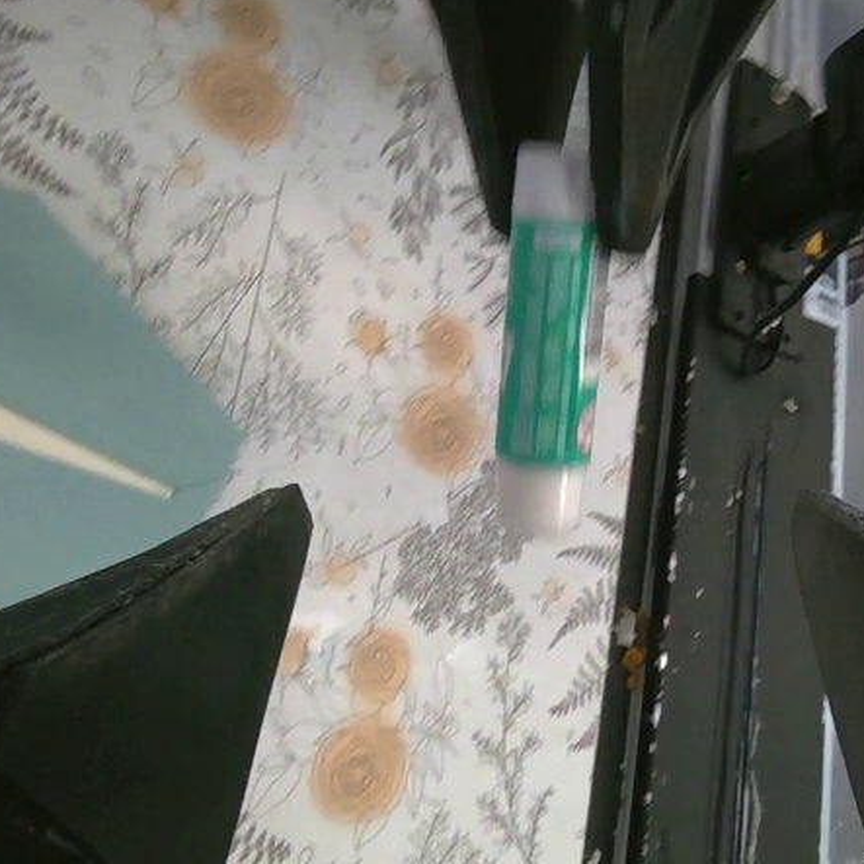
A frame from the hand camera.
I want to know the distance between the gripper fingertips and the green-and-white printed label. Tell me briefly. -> The distance separating the green-and-white printed label from the fingertips is 3.7 cm.
